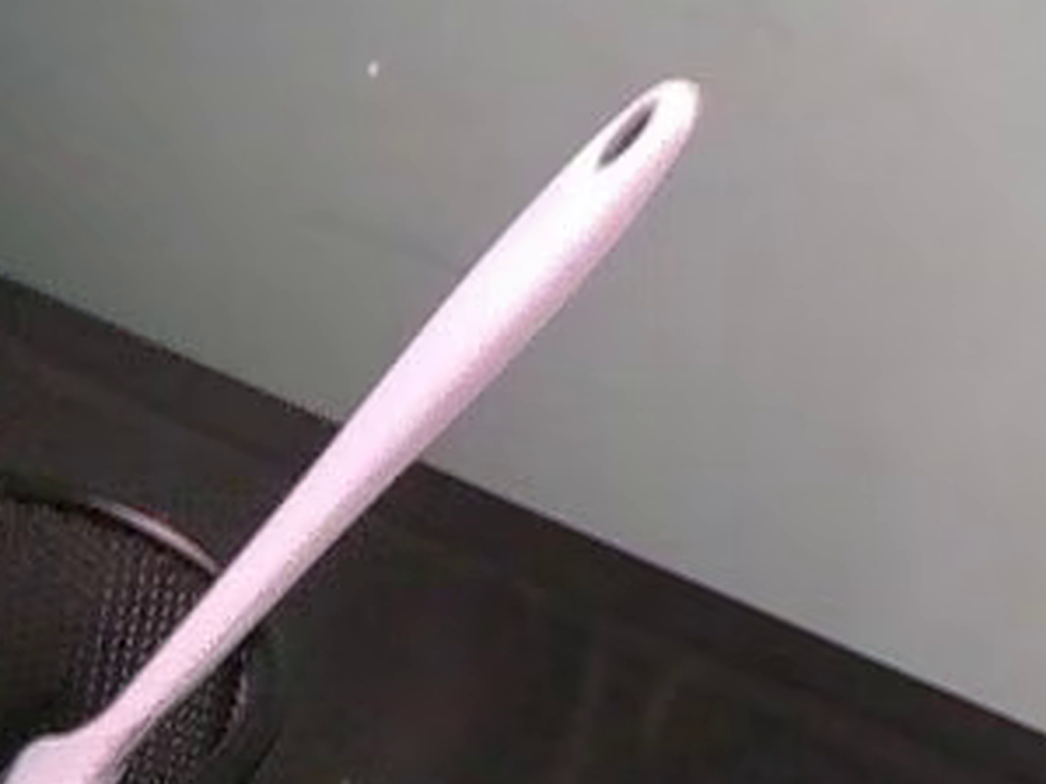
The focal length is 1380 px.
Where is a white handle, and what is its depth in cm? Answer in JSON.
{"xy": [561, 236], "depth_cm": 18.8}
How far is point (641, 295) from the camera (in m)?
0.76
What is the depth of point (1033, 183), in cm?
67.7
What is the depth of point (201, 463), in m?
0.42
